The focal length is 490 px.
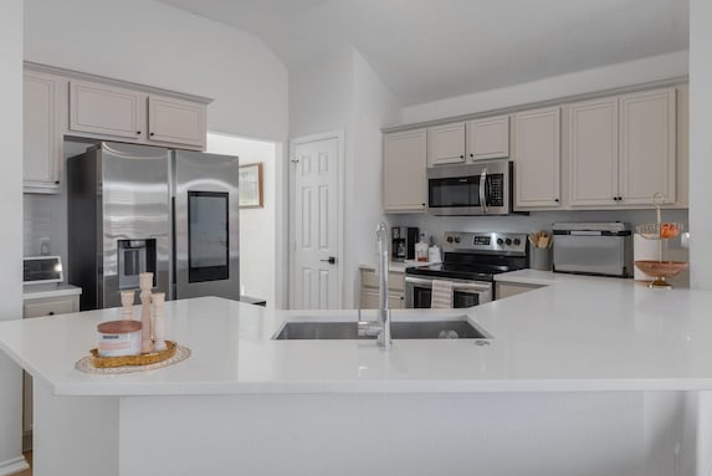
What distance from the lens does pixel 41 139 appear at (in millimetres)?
3106

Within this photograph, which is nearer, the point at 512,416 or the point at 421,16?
the point at 512,416

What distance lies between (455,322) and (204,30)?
368 centimetres

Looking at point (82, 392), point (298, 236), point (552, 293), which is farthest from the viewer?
point (298, 236)

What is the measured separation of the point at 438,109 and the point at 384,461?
3.96 meters

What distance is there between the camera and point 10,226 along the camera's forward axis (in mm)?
2478

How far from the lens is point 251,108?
185 inches

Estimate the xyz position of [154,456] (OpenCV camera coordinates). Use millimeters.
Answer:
(-533, 580, 1314)

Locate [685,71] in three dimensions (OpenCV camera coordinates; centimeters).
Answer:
(230, -116, 337)

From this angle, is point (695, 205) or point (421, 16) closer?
point (695, 205)

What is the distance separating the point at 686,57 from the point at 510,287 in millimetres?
2004

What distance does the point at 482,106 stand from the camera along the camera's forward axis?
4.45 metres

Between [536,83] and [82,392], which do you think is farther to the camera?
[536,83]

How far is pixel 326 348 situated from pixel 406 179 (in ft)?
11.0

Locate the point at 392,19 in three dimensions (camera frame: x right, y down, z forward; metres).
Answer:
(0.30, -1.79, 4.02)

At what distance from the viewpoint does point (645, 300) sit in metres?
2.27

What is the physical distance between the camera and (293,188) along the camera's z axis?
5.01 metres

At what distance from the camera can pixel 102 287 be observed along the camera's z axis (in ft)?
9.93

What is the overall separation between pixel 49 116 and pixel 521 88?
11.7 ft

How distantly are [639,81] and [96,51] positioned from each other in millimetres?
4027

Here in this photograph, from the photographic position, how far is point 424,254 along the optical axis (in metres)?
4.66

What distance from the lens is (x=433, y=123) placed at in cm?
441

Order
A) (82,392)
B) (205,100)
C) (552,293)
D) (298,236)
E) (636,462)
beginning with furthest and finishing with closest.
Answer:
1. (298,236)
2. (205,100)
3. (552,293)
4. (636,462)
5. (82,392)
